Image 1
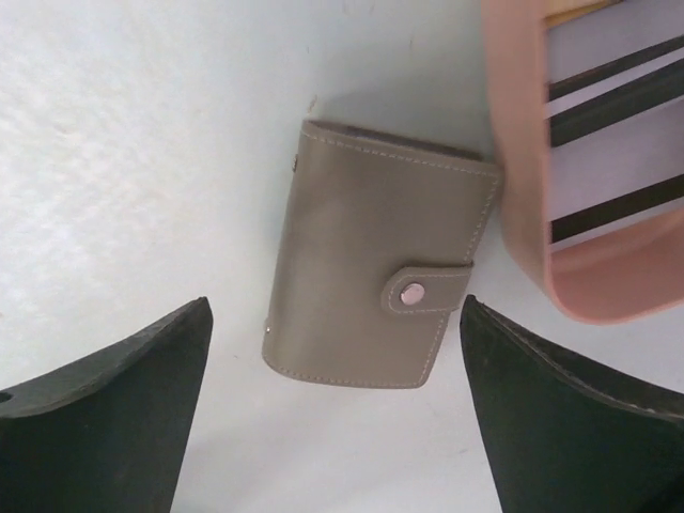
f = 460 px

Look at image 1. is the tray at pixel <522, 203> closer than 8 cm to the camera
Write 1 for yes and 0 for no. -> 0
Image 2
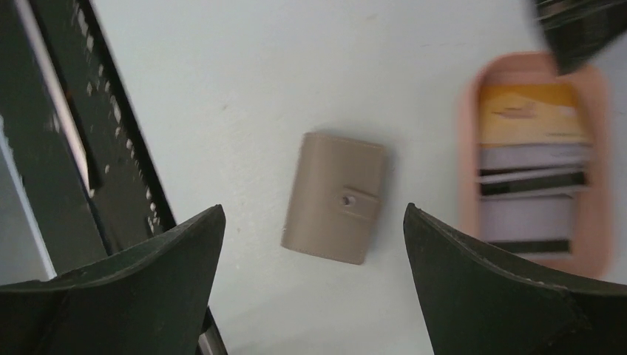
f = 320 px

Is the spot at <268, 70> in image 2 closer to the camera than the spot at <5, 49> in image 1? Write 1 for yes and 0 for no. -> 0
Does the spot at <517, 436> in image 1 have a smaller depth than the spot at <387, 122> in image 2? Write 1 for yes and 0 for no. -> 1
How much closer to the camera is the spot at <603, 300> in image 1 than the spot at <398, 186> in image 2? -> 9.8 cm
